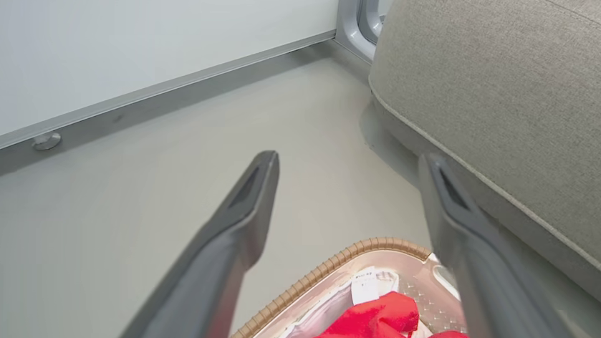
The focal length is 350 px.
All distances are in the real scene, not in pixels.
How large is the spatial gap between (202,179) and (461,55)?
403 millimetres

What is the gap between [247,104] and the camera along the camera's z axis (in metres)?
0.667

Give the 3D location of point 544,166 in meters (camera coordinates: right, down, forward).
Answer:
(0.264, -0.002, 0.350)

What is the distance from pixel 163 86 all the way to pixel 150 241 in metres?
0.250

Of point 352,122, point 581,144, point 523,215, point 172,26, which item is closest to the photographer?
point 581,144

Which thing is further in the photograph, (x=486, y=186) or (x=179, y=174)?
(x=179, y=174)

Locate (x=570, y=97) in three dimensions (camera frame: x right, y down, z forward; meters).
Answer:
(0.261, -0.069, 0.304)

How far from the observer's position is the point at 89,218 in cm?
50.2

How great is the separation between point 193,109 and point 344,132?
278mm

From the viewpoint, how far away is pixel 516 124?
356 millimetres

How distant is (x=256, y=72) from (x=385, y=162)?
0.338 metres

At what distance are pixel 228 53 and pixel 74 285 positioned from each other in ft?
1.331

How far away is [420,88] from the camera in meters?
0.442

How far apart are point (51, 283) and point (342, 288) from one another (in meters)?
0.350

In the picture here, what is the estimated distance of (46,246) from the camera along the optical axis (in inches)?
18.62

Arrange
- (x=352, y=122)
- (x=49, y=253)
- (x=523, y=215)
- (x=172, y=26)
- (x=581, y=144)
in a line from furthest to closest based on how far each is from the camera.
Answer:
(x=352, y=122) > (x=172, y=26) > (x=49, y=253) > (x=523, y=215) > (x=581, y=144)

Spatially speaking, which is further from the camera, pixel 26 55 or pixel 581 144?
pixel 26 55

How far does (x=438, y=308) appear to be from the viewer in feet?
1.094

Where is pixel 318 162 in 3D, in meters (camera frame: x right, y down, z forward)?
(0.031, -0.012, 0.582)

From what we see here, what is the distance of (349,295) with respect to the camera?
1.109 ft

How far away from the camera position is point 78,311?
42.4 cm

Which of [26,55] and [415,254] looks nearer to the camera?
[415,254]

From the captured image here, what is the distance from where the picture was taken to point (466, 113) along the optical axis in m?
0.401
